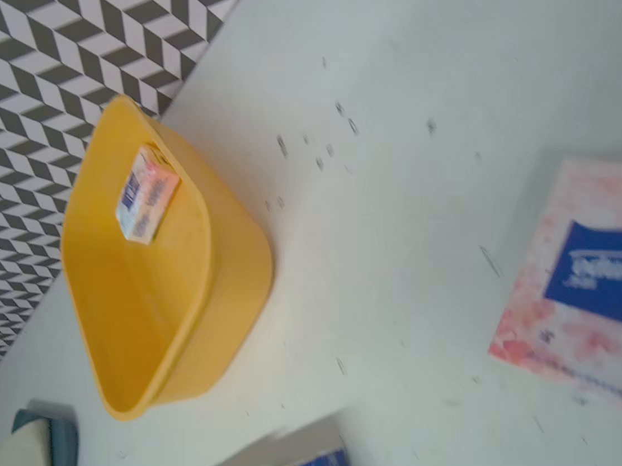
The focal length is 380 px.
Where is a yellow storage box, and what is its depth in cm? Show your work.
Pixel: (168, 299)
Opposite edges: (117, 97), (205, 391)
Size in the image = sqrt((205 - 117)^2 + (391 - 97)^2) = 307 px
Actual size ≈ 23.8 cm
Depth = focal length * actual size / size in the image = 380 * 23.8 / 307 = 29.5 cm
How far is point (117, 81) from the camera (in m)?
0.38
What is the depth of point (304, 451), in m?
0.22
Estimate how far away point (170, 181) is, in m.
0.33
